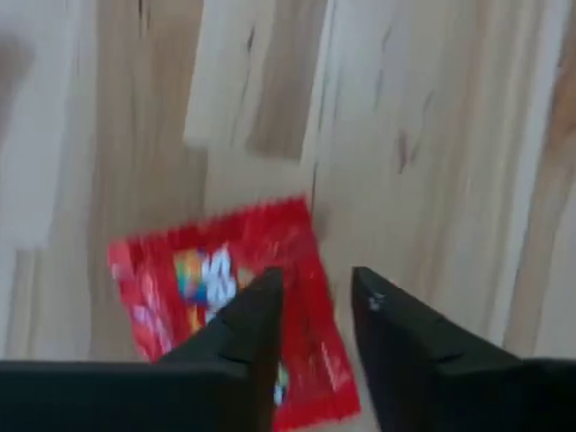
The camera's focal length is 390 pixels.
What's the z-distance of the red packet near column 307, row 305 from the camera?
The depth is 13.5 cm.
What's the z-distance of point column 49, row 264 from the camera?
The depth is 14.3 cm.
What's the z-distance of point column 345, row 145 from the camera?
The depth is 14.3 cm.
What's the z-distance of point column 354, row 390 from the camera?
The depth is 13.8 cm.
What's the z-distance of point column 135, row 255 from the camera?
The depth is 13.6 cm.
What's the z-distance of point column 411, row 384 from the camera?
The depth is 6.8 cm.
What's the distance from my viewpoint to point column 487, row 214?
About 14.5 cm.
